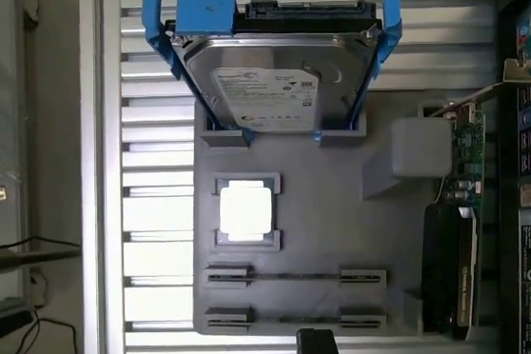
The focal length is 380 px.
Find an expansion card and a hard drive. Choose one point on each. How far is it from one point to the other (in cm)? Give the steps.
Expansion card: pixel (451, 269), depth ≈ 25.0 cm
Hard drive: pixel (268, 93), depth ≈ 23.1 cm
Difference across the image ≈ 16.5 cm
Depth difference = 25.0 − 23.1 = 1.9 cm
Distance = √(difference across the image² + depth difference²) = √(16.5² + 1.9²) = 16.6 cm
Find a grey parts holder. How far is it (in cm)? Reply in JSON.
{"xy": [317, 222], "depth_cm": 31.9}
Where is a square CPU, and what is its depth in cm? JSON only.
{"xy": [245, 211], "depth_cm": 30.7}
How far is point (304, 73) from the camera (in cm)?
20.5
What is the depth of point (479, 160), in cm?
24.1
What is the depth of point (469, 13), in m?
0.323
